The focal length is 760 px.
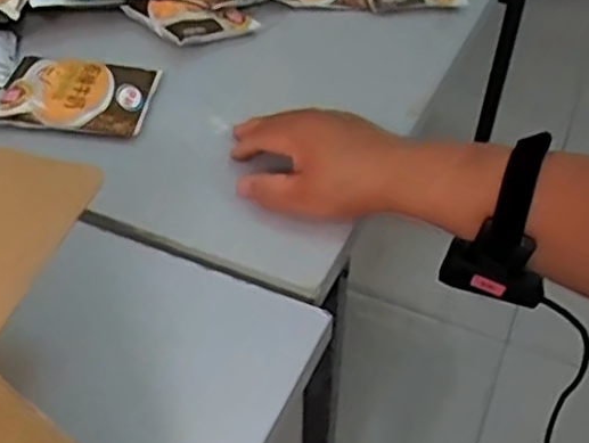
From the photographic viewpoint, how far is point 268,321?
51.3cm

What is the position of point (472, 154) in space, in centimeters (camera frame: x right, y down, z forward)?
(11.6, -4.4, 49.9)

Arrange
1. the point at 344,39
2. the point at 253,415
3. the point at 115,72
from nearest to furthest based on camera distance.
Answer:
the point at 253,415 < the point at 115,72 < the point at 344,39

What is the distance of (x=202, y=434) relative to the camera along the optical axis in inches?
20.03

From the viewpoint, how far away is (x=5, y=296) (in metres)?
0.365

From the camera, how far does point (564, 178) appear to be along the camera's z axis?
0.493m

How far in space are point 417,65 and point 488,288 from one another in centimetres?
36.6

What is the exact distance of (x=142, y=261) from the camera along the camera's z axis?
0.538m

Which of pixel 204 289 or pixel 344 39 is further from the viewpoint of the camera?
pixel 344 39

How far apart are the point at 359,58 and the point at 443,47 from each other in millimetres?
94

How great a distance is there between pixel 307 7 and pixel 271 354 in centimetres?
44.4

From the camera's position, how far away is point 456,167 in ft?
1.630

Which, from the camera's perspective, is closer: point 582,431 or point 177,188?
point 177,188

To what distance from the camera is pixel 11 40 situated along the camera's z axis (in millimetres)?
744

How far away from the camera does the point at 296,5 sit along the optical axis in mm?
814

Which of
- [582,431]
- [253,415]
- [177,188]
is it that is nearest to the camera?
[253,415]

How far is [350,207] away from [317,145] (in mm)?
51

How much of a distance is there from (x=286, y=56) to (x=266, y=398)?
16.50 inches

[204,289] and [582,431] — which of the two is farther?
[582,431]

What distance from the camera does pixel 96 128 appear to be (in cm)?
62.9

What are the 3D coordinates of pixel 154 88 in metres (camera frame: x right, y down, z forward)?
(-0.126, -0.120, 0.680)

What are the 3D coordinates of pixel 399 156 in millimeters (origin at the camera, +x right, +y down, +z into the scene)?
(70, -43, 511)
